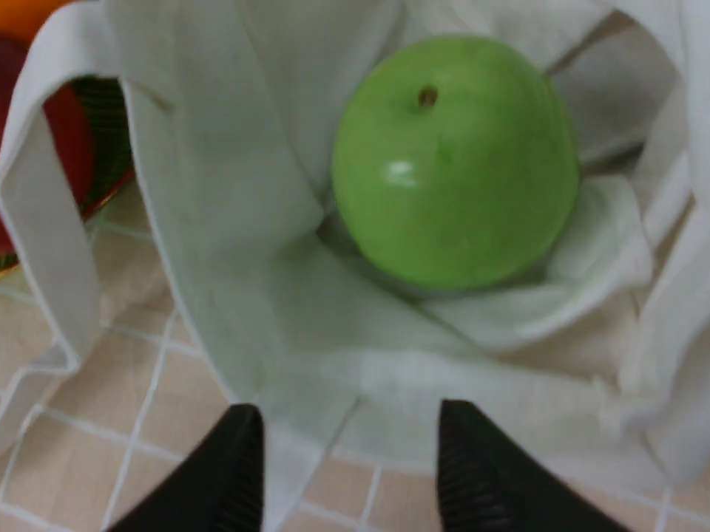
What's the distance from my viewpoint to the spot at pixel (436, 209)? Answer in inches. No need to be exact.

8 inches.

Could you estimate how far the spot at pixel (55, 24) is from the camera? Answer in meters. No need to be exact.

0.19 meters.

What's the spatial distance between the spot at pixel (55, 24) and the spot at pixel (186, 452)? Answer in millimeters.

161 millimeters.

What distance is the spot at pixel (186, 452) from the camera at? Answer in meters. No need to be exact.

0.26 meters.

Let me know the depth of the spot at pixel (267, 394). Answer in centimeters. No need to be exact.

18 centimeters.

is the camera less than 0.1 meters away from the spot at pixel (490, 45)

No.

